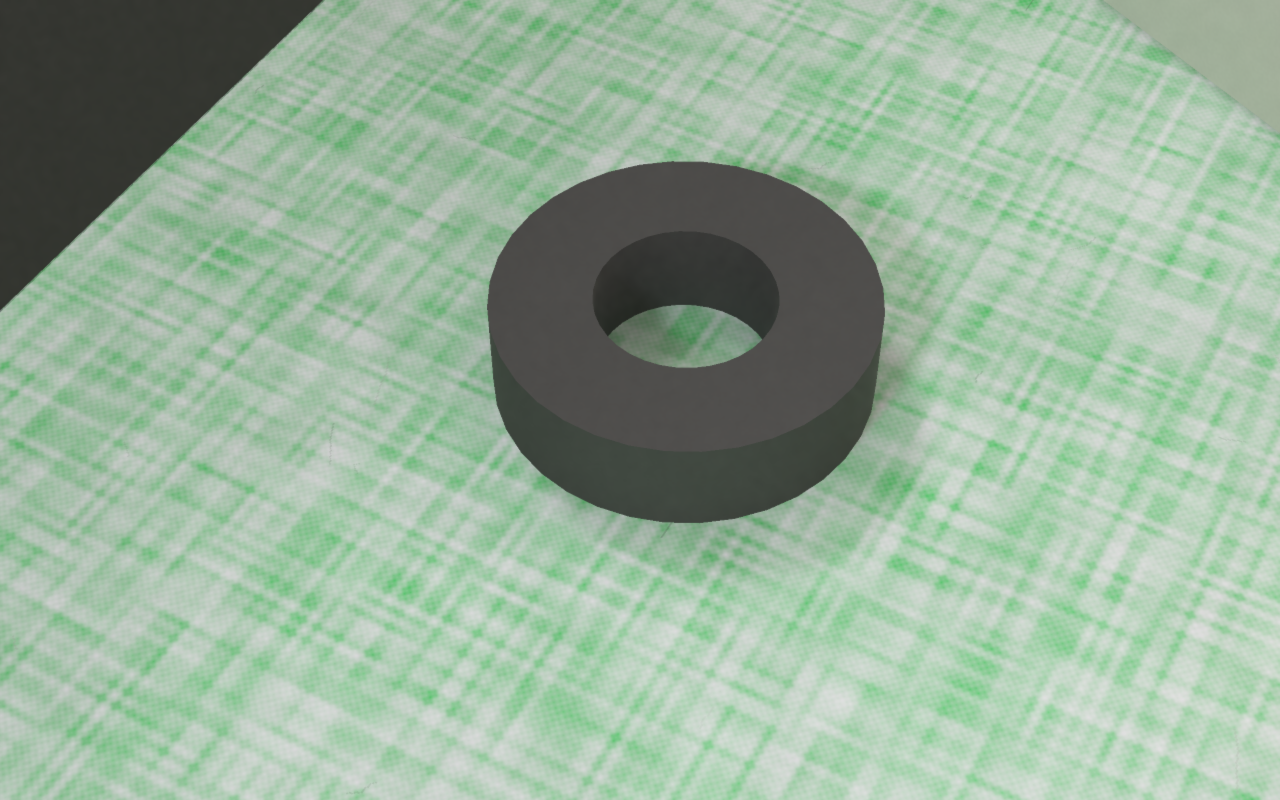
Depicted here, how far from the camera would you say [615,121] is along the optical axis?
41.0 cm

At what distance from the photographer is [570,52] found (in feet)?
1.389

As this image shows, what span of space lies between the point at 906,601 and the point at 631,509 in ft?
0.157

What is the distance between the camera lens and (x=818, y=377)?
13.41 inches

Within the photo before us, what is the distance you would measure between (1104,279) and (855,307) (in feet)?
0.191

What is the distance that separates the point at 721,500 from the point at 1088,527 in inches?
2.43

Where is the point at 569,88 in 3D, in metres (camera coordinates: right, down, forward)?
(-0.014, -0.063, 0.416)

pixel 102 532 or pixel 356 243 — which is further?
pixel 356 243

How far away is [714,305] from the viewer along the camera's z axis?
1.233 feet

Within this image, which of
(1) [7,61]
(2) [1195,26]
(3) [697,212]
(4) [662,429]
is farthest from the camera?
(1) [7,61]

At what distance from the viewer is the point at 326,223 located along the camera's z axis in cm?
39.1

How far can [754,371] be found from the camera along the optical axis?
1.121 feet

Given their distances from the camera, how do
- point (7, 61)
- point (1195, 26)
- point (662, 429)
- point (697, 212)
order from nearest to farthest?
point (662, 429), point (697, 212), point (1195, 26), point (7, 61)

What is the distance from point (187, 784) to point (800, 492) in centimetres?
11.1

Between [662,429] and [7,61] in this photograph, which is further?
[7,61]

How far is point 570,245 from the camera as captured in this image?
361 mm

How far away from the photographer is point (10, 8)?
1.998 ft

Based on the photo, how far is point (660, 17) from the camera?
43.1 cm

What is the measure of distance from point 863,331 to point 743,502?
3.5cm

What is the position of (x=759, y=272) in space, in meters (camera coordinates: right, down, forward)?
(0.021, -0.022, 0.361)

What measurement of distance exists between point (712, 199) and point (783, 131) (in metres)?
0.046

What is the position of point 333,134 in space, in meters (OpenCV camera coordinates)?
(-0.060, -0.052, 0.407)
